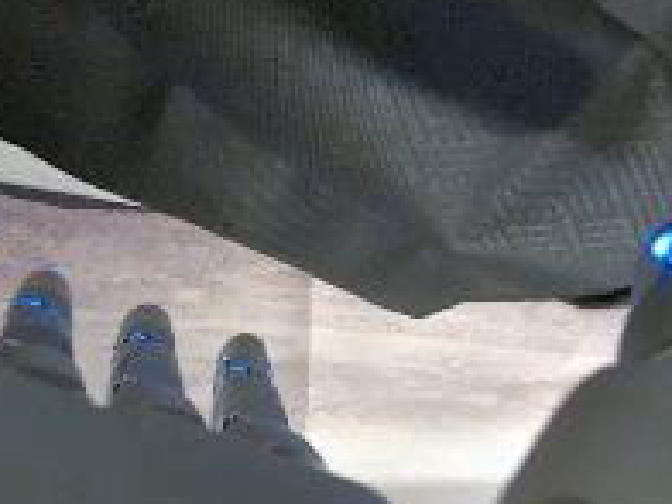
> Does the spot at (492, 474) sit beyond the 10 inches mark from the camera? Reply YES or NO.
YES
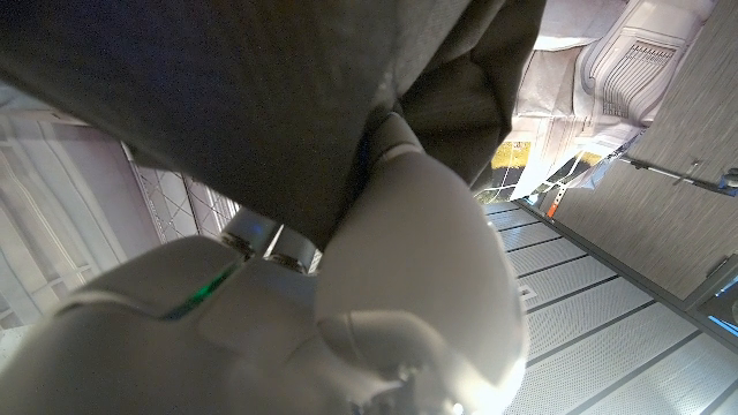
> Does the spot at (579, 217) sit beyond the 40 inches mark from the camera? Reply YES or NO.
YES
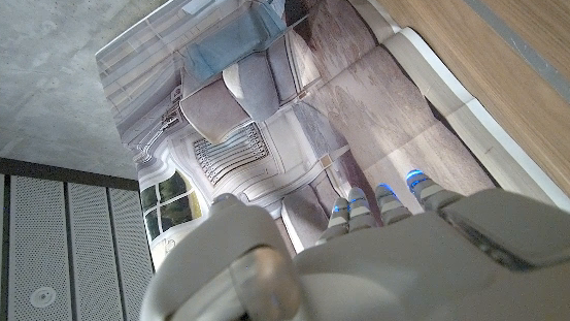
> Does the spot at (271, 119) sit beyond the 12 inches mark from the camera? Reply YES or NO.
YES
